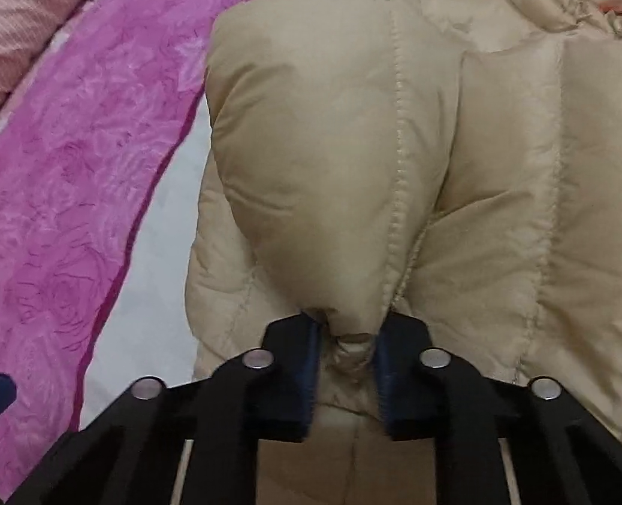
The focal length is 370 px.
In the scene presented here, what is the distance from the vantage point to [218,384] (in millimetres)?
74

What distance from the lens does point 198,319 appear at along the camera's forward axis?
0.482 ft

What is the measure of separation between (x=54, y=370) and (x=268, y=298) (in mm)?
182

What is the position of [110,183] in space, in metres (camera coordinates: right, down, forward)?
(-0.153, -0.047, 0.244)

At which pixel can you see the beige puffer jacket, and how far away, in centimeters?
[559,154], 9.9 centimeters

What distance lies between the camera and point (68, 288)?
0.22m

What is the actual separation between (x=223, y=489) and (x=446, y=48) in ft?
0.45

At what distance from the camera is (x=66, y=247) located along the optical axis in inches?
9.24

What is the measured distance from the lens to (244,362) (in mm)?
81

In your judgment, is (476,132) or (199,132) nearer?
(476,132)

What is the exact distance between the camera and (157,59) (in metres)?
0.29

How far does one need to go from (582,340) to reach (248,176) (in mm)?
111

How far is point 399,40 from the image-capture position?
0.09 m

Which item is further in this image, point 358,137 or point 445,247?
point 445,247

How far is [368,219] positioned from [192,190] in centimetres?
15.4

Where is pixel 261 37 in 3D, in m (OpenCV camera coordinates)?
(-0.014, -0.057, 0.085)

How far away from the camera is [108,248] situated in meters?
0.22

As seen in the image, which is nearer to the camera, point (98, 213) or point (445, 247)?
point (445, 247)
